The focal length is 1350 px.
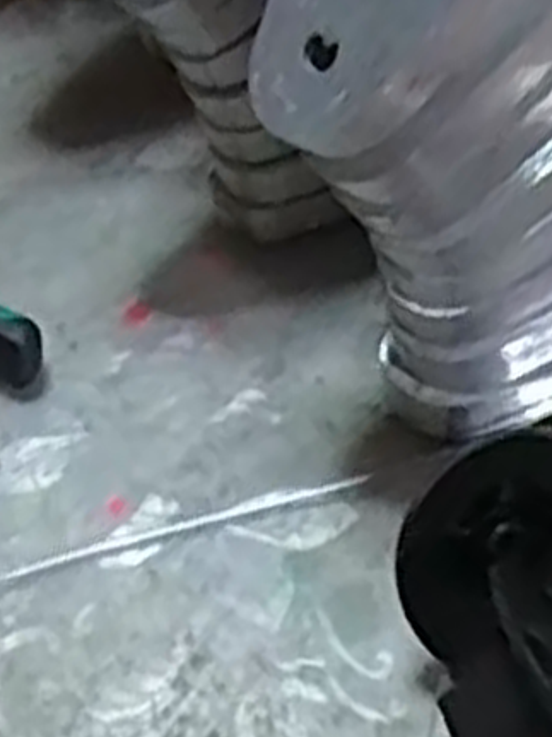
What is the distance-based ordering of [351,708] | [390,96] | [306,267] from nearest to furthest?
[390,96] → [351,708] → [306,267]

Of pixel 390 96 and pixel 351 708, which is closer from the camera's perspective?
pixel 390 96

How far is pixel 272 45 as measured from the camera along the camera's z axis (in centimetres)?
25.7

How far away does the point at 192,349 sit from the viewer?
0.34 m

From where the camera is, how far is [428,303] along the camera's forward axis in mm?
292

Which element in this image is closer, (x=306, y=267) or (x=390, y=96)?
(x=390, y=96)

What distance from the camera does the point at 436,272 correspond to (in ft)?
0.93

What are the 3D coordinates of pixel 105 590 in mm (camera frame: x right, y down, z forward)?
(-36, 46, 299)

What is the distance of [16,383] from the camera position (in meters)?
0.33

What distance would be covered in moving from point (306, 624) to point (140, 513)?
47mm

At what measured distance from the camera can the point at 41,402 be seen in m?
0.33

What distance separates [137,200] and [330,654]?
0.15 meters

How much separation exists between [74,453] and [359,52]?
12.9 cm

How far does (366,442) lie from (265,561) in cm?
3.9

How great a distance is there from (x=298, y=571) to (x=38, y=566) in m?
0.06

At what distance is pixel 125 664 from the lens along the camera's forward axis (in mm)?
286

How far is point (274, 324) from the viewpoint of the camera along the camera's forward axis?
0.35 metres

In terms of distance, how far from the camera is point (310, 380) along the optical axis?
0.33m

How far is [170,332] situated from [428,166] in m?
0.11

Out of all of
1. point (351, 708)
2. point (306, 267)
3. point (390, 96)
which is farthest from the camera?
point (306, 267)

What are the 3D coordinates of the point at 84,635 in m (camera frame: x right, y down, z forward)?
(-0.039, 0.054, 0.292)

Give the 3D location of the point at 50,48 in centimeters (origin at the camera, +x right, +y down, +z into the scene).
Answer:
(-7.5, -10.6, 44.1)

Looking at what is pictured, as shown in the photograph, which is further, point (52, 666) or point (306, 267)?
point (306, 267)
